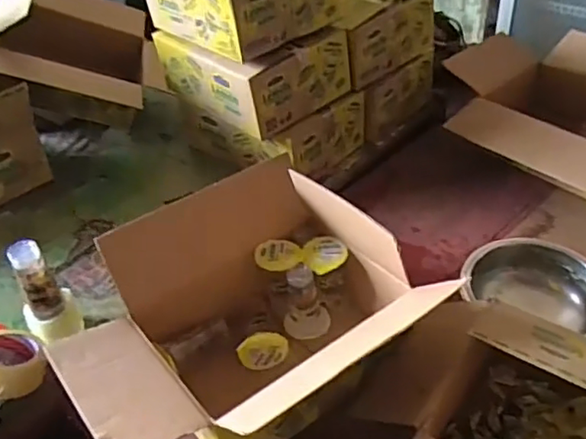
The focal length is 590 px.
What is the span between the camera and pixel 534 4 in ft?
5.060

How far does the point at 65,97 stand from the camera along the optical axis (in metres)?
1.281

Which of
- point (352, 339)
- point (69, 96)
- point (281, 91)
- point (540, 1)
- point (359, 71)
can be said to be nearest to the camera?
point (352, 339)

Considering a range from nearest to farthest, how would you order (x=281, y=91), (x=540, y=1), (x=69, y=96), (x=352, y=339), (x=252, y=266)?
1. (x=352, y=339)
2. (x=252, y=266)
3. (x=281, y=91)
4. (x=69, y=96)
5. (x=540, y=1)

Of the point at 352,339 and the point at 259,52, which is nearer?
the point at 352,339

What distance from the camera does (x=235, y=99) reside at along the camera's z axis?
1.056 metres

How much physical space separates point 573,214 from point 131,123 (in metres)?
0.972

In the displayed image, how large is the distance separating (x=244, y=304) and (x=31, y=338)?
320 mm

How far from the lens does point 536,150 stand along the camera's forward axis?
1104 millimetres

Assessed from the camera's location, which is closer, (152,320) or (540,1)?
(152,320)

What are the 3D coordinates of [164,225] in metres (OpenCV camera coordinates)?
(-0.187, 0.009, 0.851)

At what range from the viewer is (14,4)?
125.3cm

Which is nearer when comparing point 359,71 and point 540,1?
point 359,71

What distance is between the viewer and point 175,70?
1.188m

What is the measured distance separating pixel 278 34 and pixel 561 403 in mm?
721

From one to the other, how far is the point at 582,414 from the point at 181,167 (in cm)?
86.5

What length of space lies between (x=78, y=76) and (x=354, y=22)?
59.4 cm

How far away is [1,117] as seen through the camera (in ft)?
3.613

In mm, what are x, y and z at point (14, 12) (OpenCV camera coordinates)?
(-578, -429, 1215)

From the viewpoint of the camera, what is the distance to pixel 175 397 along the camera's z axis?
0.707 metres

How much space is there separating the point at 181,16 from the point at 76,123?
1.570 feet

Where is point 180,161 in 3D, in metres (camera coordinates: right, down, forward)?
(-0.240, -0.124, 1.249)

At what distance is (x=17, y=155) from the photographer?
1168 millimetres
